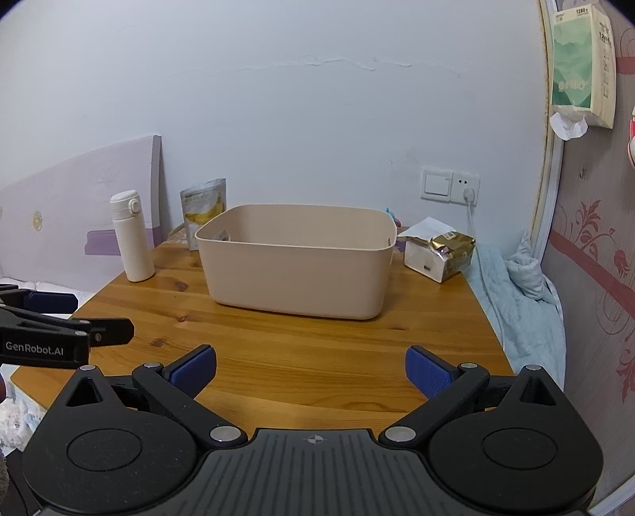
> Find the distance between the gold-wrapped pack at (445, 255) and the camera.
I'd say 50.7 cm.
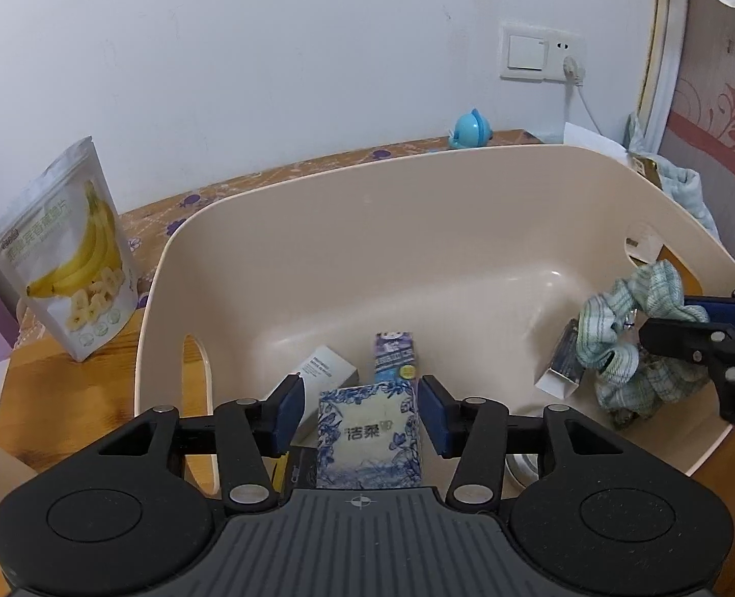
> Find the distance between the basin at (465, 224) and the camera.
I'd say 25.4 cm.
